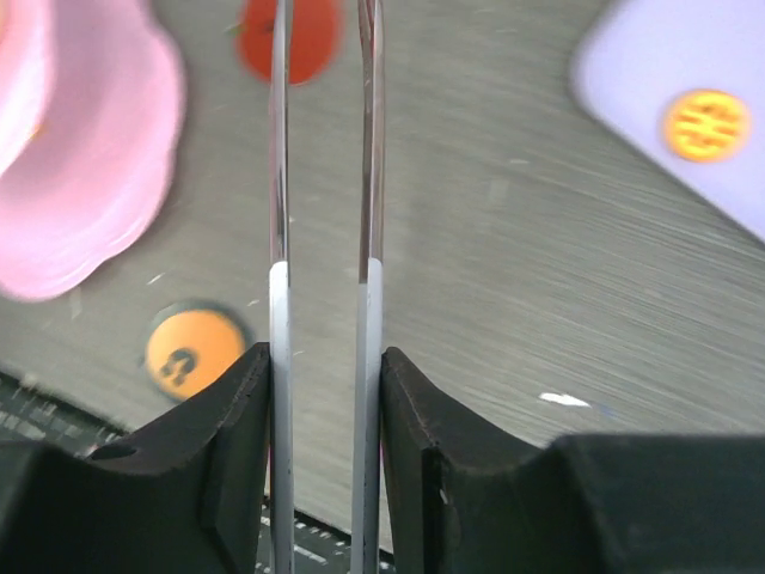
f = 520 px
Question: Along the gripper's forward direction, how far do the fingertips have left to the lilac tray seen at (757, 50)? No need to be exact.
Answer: 25 cm

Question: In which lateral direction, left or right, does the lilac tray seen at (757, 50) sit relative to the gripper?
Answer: right

